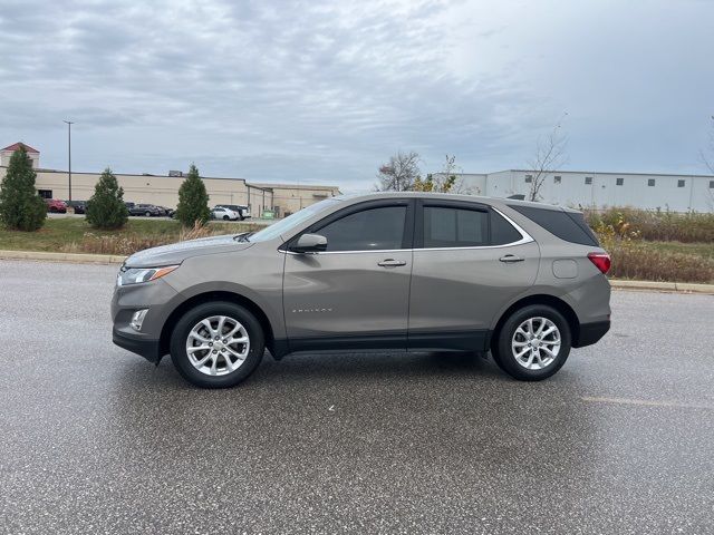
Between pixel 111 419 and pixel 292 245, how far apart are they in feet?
6.43

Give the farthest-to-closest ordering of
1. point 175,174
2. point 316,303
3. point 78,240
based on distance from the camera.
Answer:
point 175,174 > point 78,240 > point 316,303

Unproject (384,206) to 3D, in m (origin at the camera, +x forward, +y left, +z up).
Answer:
(5.15, -0.25, 0.56)

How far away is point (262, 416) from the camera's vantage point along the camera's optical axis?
4.30 m

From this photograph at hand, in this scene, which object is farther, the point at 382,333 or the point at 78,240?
the point at 78,240

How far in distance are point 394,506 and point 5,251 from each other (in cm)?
1547

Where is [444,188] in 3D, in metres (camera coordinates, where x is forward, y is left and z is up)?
(18.27, -2.86, 2.57)

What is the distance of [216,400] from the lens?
4.58 meters

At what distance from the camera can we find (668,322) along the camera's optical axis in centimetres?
875

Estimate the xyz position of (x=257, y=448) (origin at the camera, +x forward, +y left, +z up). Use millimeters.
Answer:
(3750, 670, -1216)

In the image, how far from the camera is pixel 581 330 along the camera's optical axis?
5383mm

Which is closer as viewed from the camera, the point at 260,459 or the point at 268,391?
the point at 260,459

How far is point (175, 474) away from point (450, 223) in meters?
3.19

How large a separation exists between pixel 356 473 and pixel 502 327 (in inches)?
93.8

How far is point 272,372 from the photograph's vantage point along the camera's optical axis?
212 inches

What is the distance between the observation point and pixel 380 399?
15.6ft

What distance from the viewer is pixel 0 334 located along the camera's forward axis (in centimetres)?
636

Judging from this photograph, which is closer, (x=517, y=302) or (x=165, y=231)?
(x=517, y=302)

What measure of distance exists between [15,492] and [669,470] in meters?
3.96

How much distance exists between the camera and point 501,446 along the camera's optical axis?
12.9 feet

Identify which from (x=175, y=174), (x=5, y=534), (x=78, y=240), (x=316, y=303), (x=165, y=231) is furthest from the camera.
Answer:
(x=175, y=174)

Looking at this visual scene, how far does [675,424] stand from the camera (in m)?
4.43

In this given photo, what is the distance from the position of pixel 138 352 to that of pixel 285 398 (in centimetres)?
129
